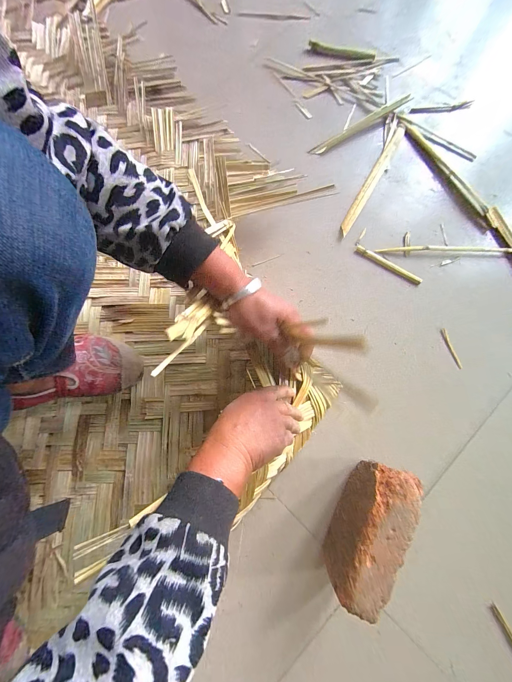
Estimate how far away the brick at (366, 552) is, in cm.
33.9
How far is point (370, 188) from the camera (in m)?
0.50
